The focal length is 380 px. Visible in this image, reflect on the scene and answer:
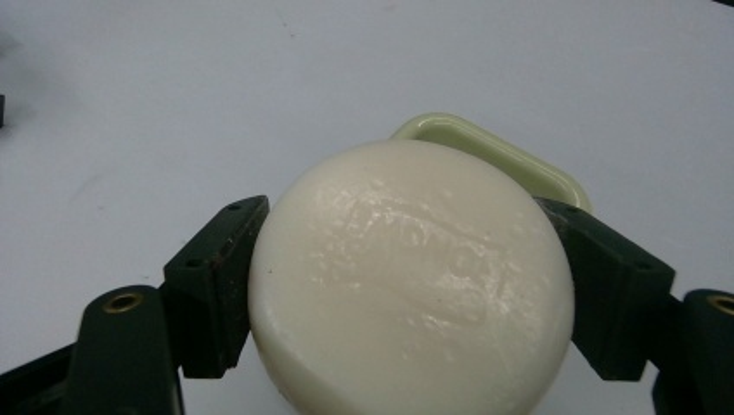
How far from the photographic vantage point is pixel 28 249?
18.0 centimetres

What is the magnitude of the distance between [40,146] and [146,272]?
0.372 feet

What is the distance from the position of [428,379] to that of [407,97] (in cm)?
18.3

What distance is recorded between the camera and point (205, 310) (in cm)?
6.8

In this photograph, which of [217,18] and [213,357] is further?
[217,18]

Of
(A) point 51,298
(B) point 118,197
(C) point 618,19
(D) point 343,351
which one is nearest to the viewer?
(D) point 343,351

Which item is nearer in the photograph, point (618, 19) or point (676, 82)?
point (676, 82)

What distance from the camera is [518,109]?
0.21m

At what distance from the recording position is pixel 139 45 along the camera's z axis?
25.2 cm

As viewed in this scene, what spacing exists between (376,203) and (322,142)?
13.8 cm

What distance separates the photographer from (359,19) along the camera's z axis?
255 millimetres

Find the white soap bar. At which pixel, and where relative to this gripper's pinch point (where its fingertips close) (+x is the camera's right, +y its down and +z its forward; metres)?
(412, 277), offset (-0.001, 0.006, -0.046)

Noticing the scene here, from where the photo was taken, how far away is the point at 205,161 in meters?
0.20

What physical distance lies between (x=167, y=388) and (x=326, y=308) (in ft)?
0.09

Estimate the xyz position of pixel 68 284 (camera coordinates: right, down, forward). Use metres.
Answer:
(-0.136, 0.035, 0.171)

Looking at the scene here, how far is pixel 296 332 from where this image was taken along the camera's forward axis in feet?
0.21

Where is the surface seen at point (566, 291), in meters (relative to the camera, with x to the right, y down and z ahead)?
(0.037, 0.015, 0.068)

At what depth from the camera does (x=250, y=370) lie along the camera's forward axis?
14.9cm
